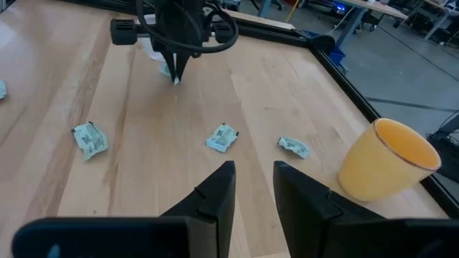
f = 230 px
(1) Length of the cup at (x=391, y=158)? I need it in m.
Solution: Around 0.121 m.
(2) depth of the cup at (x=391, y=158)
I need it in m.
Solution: Around 0.270 m.
